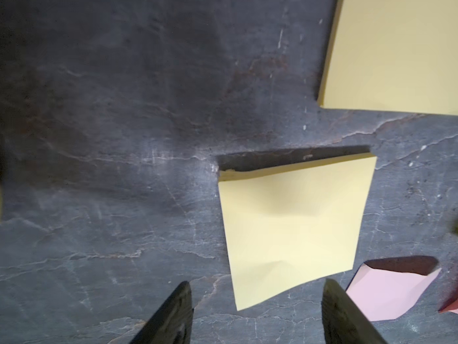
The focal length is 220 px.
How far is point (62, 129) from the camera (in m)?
0.08
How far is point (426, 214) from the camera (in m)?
0.14
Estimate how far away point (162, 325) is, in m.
0.07
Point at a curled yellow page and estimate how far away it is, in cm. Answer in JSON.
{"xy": [292, 208], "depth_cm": 11.0}
